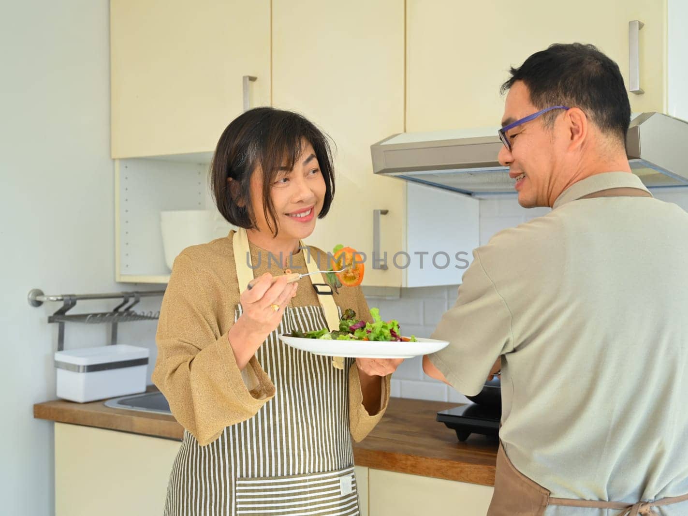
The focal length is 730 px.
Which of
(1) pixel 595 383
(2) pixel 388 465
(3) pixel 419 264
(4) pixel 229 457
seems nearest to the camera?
(1) pixel 595 383

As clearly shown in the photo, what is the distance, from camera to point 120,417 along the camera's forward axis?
7.14 feet

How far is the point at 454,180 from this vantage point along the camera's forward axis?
1945mm

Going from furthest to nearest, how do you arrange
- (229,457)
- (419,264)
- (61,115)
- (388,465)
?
(61,115) → (419,264) → (388,465) → (229,457)

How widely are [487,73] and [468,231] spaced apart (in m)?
0.61

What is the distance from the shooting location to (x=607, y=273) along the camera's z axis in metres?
1.01

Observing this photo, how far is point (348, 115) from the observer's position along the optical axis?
208 centimetres

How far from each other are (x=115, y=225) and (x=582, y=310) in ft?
6.64

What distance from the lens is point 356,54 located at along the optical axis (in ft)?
6.77

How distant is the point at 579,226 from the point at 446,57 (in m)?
0.99

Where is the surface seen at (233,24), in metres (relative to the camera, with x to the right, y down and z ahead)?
(-0.35, -0.74, 2.31)

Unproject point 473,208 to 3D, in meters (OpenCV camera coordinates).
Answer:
(0.42, -0.16, 2.33)

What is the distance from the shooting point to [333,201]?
6.98 ft

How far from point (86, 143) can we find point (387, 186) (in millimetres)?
1156

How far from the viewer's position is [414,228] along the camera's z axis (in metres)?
2.05

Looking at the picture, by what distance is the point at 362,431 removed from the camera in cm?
154

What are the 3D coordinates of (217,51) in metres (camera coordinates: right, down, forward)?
(-0.41, -0.66, 2.35)

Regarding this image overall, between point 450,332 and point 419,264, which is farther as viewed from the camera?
point 419,264

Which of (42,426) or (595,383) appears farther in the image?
(42,426)

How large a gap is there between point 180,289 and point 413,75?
94 cm

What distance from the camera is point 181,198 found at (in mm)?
2862

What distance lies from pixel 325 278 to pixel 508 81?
1.86 feet

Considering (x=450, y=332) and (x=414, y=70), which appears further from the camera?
(x=414, y=70)
